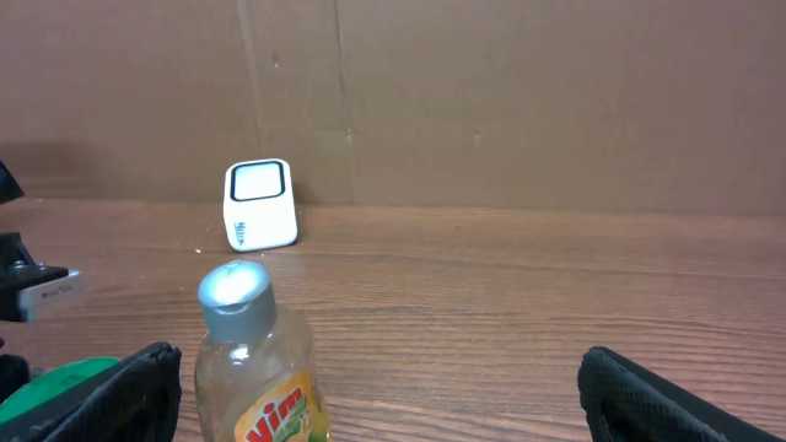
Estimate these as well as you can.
1. The white barcode scanner: how wide, in inches? Reply in plain English.
roughly 3.4 inches
